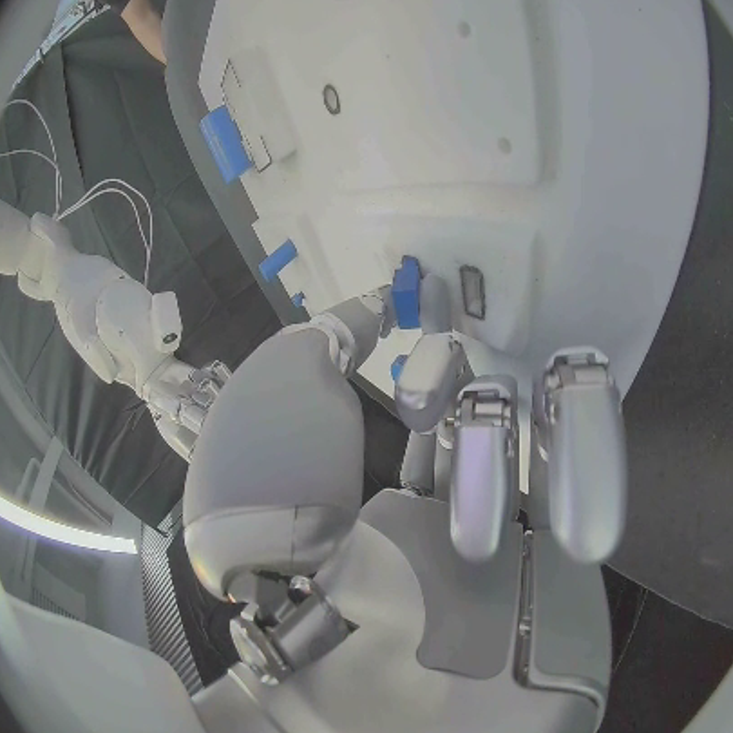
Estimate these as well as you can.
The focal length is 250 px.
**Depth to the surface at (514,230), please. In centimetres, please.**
7.4 centimetres

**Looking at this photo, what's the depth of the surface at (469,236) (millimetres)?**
88 millimetres

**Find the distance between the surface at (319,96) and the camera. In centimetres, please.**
9.6 centimetres

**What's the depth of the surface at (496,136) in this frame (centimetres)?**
5.5 centimetres

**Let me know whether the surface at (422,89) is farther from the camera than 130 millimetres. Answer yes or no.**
No

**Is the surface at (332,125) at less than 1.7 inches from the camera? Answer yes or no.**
No

